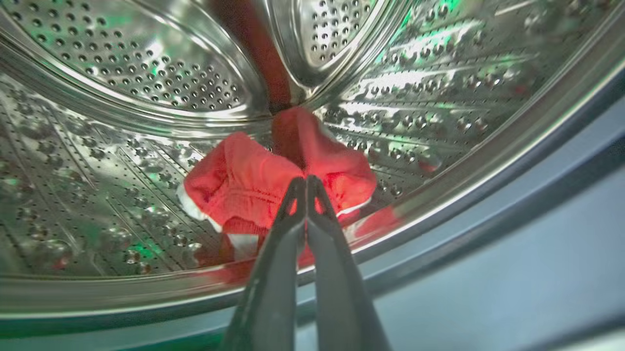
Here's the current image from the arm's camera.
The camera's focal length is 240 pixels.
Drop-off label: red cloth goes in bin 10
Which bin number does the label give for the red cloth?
Bin 10
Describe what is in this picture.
A gripper reaches into a shiny metal drum with small holes, where a piece of red fabric with white edges is lying.
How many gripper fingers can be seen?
There are two gripper fingers in view.
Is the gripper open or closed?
The gripper looks closed or nearly closed, with its fingertips close together.
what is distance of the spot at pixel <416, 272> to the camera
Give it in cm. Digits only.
16
